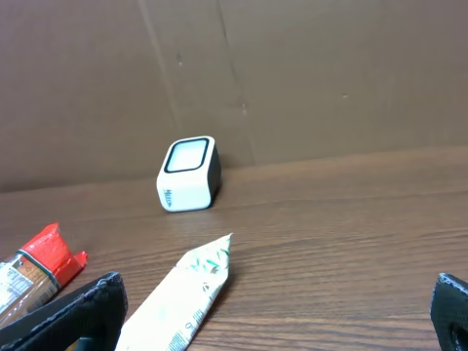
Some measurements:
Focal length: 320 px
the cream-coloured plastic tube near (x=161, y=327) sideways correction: 4.1 inches left.
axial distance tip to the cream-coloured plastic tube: 4.9 inches.
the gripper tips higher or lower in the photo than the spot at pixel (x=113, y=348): Higher.
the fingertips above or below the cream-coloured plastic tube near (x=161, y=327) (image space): Above.
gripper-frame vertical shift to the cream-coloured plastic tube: 6.6 inches down.
